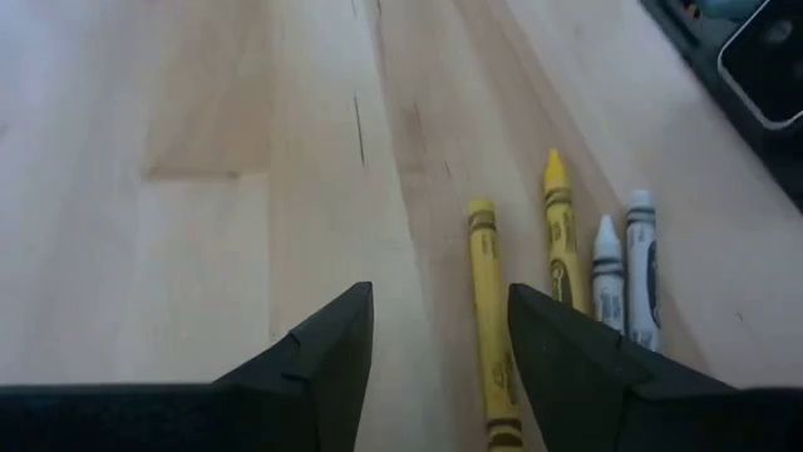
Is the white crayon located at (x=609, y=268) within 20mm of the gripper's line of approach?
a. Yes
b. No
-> b.
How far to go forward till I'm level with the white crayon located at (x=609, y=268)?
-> 15mm
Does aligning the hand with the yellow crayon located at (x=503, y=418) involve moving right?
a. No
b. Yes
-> b.
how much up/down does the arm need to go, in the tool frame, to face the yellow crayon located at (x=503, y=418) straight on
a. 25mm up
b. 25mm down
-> b.
